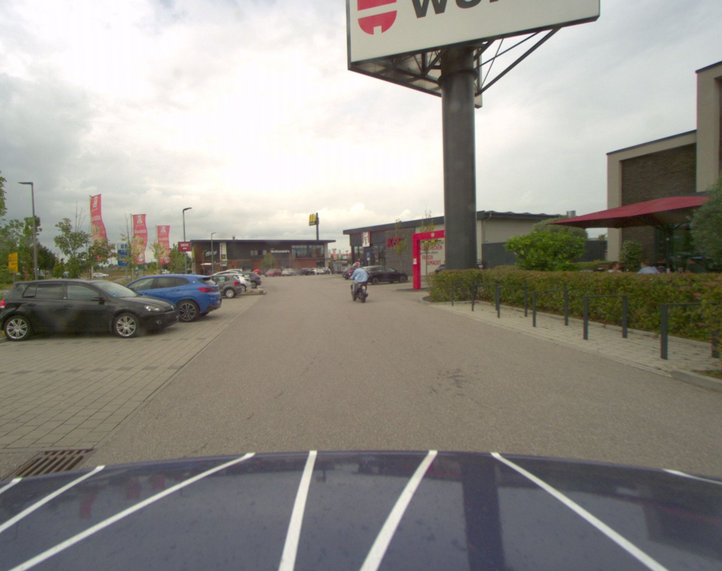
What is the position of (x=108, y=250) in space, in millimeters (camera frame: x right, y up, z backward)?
(-15167, 2046, -19258)

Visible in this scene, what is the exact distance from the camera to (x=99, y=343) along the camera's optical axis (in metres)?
7.99

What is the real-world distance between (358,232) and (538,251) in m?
38.3

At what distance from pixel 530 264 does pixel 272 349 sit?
8630 millimetres

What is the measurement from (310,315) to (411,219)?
95.3 ft

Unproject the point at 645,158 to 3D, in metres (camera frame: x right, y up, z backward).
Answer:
(14.02, 6.43, -19.78)

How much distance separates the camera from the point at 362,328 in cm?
945

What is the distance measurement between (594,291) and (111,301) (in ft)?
36.5

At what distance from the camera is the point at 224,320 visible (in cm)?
1165

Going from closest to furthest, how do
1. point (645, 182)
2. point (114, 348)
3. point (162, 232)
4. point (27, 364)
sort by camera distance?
point (27, 364) → point (114, 348) → point (645, 182) → point (162, 232)

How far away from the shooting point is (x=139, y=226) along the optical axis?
86.2 feet

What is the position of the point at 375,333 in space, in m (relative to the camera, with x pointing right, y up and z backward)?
(0.27, -1.15, -8.78)

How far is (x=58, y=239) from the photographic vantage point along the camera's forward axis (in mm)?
15903

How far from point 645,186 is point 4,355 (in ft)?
85.9

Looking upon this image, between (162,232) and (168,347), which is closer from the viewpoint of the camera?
(168,347)

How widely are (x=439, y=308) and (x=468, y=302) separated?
50.1 inches

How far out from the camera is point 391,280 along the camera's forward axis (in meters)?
29.7

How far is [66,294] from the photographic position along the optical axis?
25.4 ft

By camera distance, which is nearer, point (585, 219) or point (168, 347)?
point (168, 347)

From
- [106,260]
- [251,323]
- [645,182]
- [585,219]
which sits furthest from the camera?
[645,182]

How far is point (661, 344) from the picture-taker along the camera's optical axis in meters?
7.02

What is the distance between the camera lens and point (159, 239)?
1320 inches
